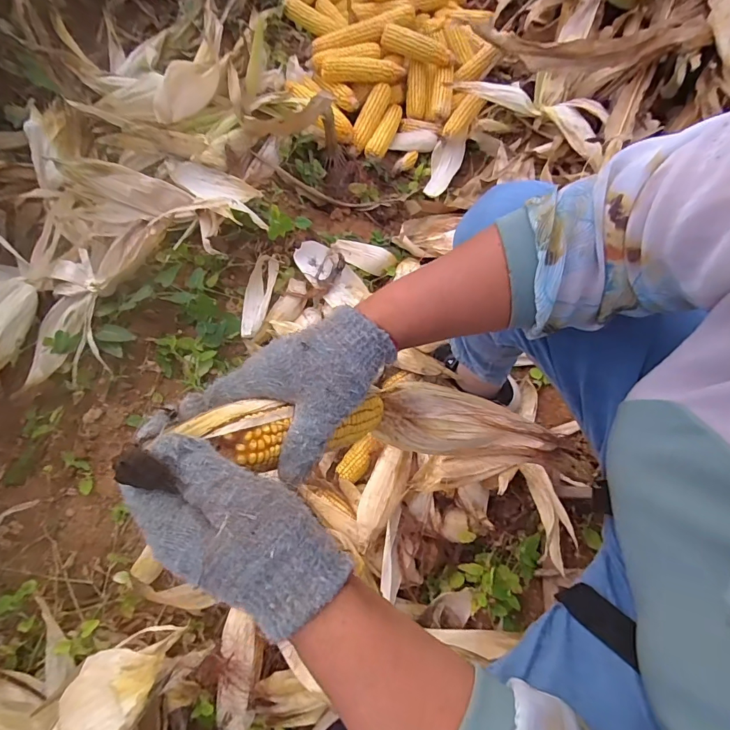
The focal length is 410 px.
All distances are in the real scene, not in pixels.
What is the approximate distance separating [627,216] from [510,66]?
3.502ft

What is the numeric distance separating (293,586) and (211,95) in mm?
1141

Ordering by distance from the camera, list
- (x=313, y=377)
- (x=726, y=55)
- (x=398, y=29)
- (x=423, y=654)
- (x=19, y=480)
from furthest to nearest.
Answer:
(x=398, y=29), (x=726, y=55), (x=19, y=480), (x=313, y=377), (x=423, y=654)

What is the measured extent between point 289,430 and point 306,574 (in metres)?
0.096

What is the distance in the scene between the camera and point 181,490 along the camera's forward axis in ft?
0.747

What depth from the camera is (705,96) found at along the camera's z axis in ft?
2.733

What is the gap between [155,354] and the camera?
77.9cm

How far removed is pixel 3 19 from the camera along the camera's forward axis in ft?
3.631

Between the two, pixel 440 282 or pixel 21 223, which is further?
pixel 21 223

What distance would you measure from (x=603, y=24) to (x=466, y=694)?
140.7 centimetres

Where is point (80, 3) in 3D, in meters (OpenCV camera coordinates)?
(-0.821, -1.043, 1.190)

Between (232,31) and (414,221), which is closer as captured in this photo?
(414,221)

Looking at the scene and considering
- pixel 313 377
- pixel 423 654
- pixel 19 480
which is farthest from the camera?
pixel 19 480

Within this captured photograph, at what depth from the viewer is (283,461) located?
280mm

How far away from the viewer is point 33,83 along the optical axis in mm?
1050

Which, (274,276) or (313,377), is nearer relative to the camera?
(313,377)

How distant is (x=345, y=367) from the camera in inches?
11.48

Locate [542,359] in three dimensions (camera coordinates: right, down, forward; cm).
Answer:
(19.0, -0.6, 44.0)

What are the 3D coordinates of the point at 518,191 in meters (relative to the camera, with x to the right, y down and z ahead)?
(0.146, -0.165, 0.391)

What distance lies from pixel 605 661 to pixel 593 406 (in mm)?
222

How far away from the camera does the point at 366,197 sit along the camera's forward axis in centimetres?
100.4

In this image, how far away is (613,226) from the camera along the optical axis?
0.915 ft

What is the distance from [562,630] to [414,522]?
13.13 inches
